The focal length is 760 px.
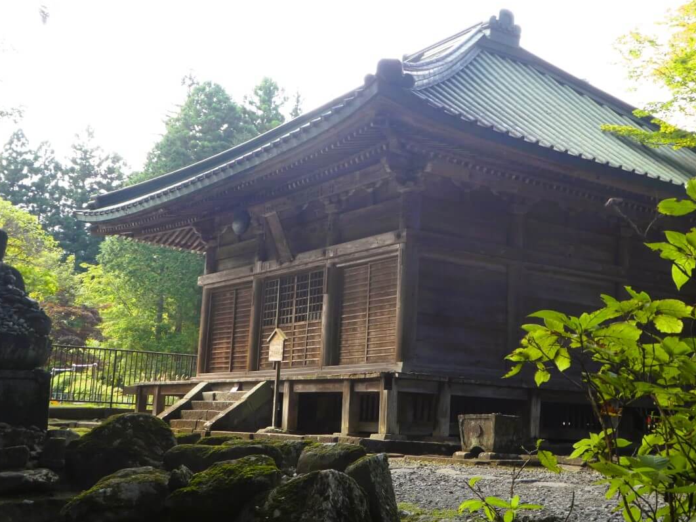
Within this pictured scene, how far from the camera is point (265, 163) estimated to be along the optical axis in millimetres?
11612

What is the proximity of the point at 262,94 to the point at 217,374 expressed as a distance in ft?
80.0

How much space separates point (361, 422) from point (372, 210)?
3.38 metres

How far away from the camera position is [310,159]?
11.4 meters

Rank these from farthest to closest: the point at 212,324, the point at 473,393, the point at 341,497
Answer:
the point at 212,324 > the point at 473,393 > the point at 341,497

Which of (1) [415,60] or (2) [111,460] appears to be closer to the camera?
(2) [111,460]

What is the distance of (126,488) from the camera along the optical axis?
400cm

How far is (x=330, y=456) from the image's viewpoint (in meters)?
4.71

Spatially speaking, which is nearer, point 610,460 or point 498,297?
point 610,460

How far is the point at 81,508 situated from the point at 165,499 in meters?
0.41

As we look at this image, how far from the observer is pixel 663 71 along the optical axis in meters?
12.7

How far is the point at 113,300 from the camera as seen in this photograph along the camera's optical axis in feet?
101

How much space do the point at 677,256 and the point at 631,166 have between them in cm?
1216

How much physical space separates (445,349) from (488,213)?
7.61 feet

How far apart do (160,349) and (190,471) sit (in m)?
25.5

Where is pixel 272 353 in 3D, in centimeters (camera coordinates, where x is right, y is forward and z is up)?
(-113, 1147, -139)

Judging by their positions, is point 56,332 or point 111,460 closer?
point 111,460

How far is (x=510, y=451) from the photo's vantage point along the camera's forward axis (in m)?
8.92

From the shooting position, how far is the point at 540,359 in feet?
6.74

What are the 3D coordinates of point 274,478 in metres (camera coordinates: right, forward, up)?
(-0.39, 4.02, -1.15)

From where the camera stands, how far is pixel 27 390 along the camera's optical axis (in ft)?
19.6

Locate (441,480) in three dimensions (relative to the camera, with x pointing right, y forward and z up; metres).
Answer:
(0.85, 6.88, -2.00)

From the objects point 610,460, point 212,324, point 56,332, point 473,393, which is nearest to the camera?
point 610,460
